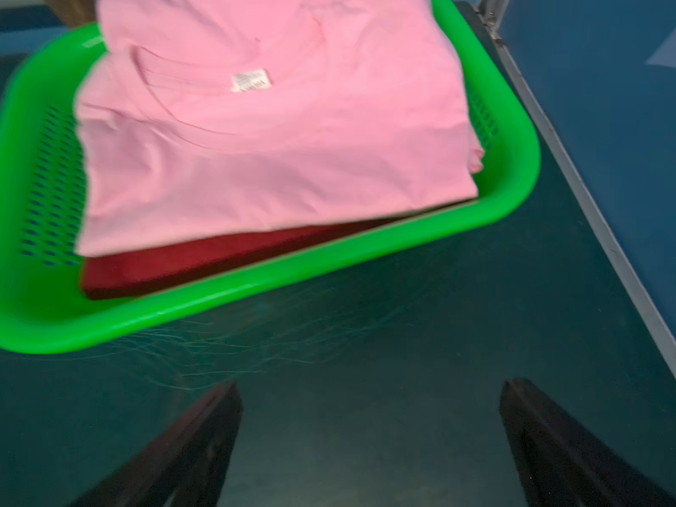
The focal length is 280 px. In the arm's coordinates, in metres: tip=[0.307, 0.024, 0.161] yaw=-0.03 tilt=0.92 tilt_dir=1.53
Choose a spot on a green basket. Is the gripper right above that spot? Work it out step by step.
Green basket: pixel (268, 282)
Spot straight below the gripper: (363, 401)
Offset right in the image ≈ -0.062 m
Offset up in the image ≈ 0.064 m
Image right, in the arm's axes = (cos(yaw), sin(yaw)) = (cos(-0.03), sin(-0.03)) = (1.000, -0.030)
Image up, in the arm's axes = (-sin(yaw), cos(yaw)) = (0.030, 1.000)
Move = offset right × image right + offset up × image up = -0.062 × (1.000, -0.030) + 0.064 × (0.030, 1.000) = (-0.060, 0.066) m
New position = tip + move = (0.307, 0.024) + (-0.060, 0.066) = (0.247, 0.090) m
Distance to move = √((-0.060)² + 0.066²) = 0.089 m
Lined up (within 0.02 m)? 0.089 ≥ 0.02, so no
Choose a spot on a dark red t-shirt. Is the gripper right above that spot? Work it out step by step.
Dark red t-shirt: pixel (170, 267)
Spot straight below the gripper: (363, 401)
Offset right in the image ≈ -0.154 m
Offset up in the image ≈ 0.088 m
Image right, in the arm's axes = (cos(yaw), sin(yaw)) = (cos(-0.03), sin(-0.03)) = (1.000, -0.030)
Image up, in the arm's axes = (-sin(yaw), cos(yaw)) = (0.030, 1.000)
Move = offset right × image right + offset up × image up = -0.154 × (1.000, -0.030) + 0.088 × (0.030, 1.000) = (-0.151, 0.093) m
New position = tip + move = (0.307, 0.024) + (-0.151, 0.093) = (0.156, 0.117) m
Distance to move = √((-0.151)² + 0.093²) = 0.177 m
Lined up (within 0.02 m)? 0.177 ≥ 0.02, so no
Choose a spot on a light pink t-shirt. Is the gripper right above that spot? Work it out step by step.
Light pink t-shirt: pixel (268, 144)
Spot straight below the gripper: (363, 401)
Offset right in the image ≈ -0.087 m
Offset up in the image ≈ 0.191 m
Image right, in the arm's axes = (cos(yaw), sin(yaw)) = (cos(-0.03), sin(-0.03)) = (1.000, -0.030)
Image up, in the arm's axes = (-sin(yaw), cos(yaw)) = (0.030, 1.000)
Move = offset right × image right + offset up × image up = -0.087 × (1.000, -0.030) + 0.191 × (0.030, 1.000) = (-0.081, 0.194) m
New position = tip + move = (0.307, 0.024) + (-0.081, 0.194) = (0.226, 0.218) m
Distance to move = √((-0.081)² + 0.194²) = 0.210 m
Lined up (within 0.02 m)? 0.210 ≥ 0.02, so no
